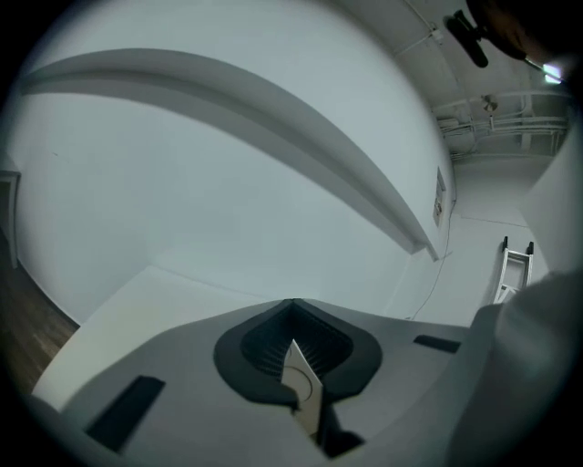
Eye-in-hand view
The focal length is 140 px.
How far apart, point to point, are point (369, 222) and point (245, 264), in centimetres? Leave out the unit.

72.1

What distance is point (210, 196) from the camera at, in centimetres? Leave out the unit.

43.6

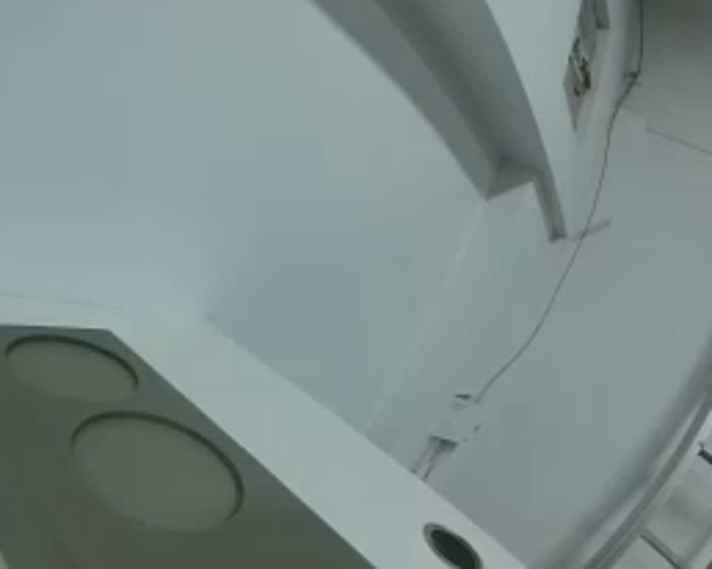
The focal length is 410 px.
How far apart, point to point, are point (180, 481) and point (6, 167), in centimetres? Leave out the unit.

43.5

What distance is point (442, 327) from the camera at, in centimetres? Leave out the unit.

166.0

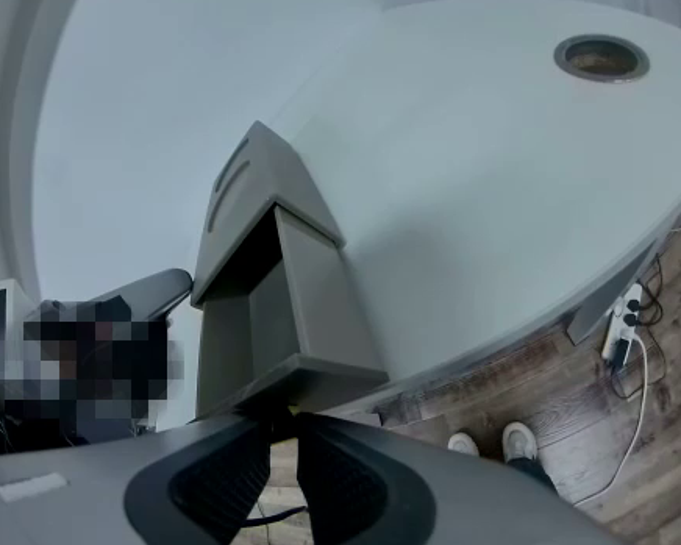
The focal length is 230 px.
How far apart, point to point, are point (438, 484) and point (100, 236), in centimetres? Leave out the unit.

96.9

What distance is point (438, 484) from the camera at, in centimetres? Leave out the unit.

4.7

